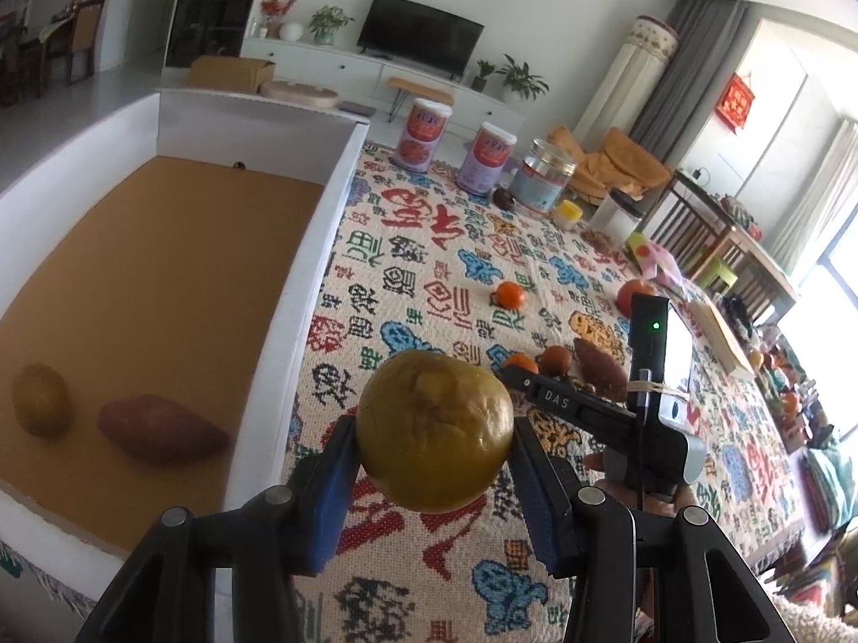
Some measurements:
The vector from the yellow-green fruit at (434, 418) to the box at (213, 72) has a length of three thousand thirty-nine millimetres.
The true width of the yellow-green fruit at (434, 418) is forty-five millimetres.
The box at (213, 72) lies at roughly one thousand eight hundred thirty-one millimetres from the camera.
